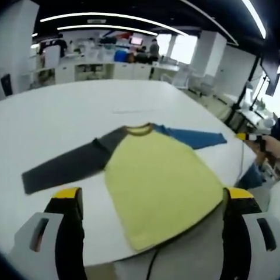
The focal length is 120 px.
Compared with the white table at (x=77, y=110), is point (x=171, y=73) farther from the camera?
Yes
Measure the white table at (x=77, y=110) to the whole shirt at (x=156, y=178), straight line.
Around 0.50 m
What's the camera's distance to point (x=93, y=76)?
Around 3.54 m
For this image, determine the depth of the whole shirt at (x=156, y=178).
Around 0.36 m
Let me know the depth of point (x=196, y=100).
Around 3.32 m
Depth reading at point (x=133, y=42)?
Around 3.97 m
